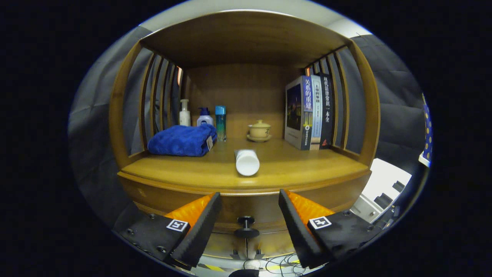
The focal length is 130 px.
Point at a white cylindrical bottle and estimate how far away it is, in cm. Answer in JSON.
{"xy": [247, 162], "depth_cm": 19.7}
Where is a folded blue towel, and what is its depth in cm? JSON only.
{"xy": [181, 141], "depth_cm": 28.0}
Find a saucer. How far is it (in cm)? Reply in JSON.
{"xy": [259, 139], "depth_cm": 44.3}
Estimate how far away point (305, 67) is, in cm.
43.0
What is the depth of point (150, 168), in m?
0.206
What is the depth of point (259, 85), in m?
0.486
